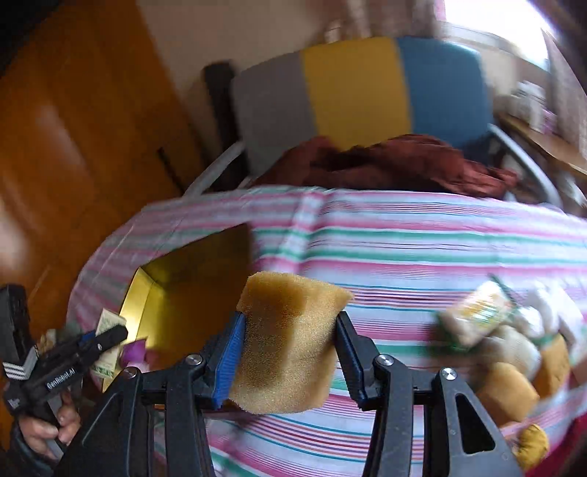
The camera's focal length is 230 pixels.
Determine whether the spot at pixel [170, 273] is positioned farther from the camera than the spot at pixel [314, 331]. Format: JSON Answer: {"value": true}
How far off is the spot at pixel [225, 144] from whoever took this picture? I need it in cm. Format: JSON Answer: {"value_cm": 106.0}
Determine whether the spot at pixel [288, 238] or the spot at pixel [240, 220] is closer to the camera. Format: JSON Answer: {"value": "spot at pixel [288, 238]"}
